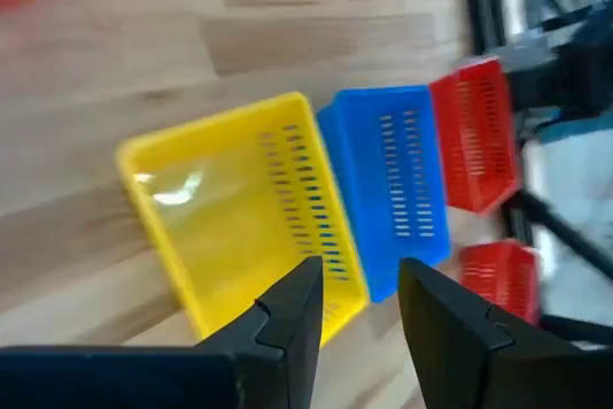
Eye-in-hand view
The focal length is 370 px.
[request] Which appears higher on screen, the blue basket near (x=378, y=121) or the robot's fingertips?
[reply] In the picture, the blue basket near (x=378, y=121) appears higher than the robot's fingertips.
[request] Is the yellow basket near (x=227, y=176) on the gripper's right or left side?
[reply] Left!
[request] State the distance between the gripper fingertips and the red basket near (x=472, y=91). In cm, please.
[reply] About 39.7 cm from the red basket near (x=472, y=91).
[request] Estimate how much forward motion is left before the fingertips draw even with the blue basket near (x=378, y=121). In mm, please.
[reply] I'd say 260 mm.
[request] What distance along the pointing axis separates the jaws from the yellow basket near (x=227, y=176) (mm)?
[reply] It's 151 mm.
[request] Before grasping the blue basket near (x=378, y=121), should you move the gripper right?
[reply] Yes.
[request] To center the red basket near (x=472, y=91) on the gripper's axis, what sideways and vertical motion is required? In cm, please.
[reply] You'd move 15.3 cm right and 3.8 cm up.
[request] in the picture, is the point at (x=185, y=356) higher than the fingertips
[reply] No.
